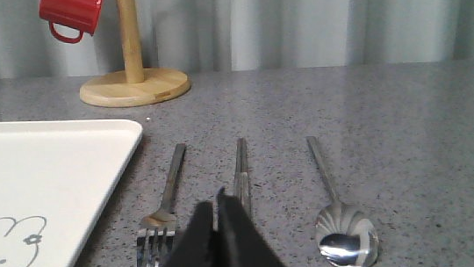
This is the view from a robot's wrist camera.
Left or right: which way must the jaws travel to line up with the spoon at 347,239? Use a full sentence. Relative to my fingers, the spoon at 347,239 is on my right.
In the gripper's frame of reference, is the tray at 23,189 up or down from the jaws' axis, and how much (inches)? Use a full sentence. The gripper's vertical error to the tray at 23,189, expressed in its own frame, is 4.4 inches down.
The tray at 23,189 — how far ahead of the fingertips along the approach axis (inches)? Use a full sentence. The gripper's remaining advance to be level with the tray at 23,189 is 8.2 inches.
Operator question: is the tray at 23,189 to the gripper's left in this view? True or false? true
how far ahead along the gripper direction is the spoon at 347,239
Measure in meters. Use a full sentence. Ignoring sideways offset, the spoon at 347,239 is ahead of the fingertips along the approach axis by 0.120 meters.
